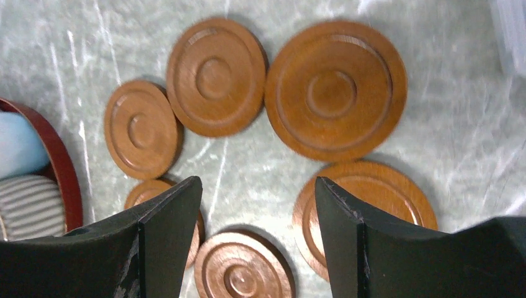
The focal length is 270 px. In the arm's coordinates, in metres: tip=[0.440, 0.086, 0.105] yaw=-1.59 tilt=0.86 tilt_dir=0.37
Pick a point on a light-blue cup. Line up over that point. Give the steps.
Light-blue cup: at (24, 158)
Going straight down, the gripper lands at: (306, 159)
Offset right in the picture ≈ -0.350 m
Offset up in the picture ≈ -0.012 m
Picture right, in the arm's axes = (cos(yaw), sin(yaw)) = (cos(-1.59), sin(-1.59)) = (-0.019, -1.000)
Picture up, in the arm's axes = (-sin(yaw), cos(yaw)) = (1.000, -0.019)
Move = offset right × picture right + offset up × picture up = -0.350 × (-0.019, -1.000) + (-0.012) × (1.000, -0.019) = (-0.005, 0.350) m
Goal = tip + move = (0.440, 0.086) + (-0.005, 0.350) = (0.435, 0.436) m
Length of the move = √((-0.005)² + 0.350²) = 0.350 m
Lined up already (within 0.02 m)? 0.350 ≥ 0.02, so no
